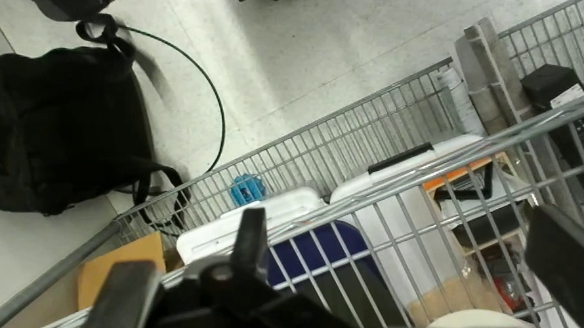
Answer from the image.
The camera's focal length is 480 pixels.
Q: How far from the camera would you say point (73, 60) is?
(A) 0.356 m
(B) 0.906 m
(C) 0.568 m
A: B
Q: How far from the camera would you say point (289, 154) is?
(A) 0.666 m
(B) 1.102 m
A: B
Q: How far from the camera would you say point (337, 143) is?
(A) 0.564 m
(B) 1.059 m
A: B
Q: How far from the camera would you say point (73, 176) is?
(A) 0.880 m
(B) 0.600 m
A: A
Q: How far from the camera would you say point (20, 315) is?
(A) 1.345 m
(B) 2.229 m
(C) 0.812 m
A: C
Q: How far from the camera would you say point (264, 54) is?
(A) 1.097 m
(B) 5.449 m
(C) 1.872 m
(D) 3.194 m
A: A
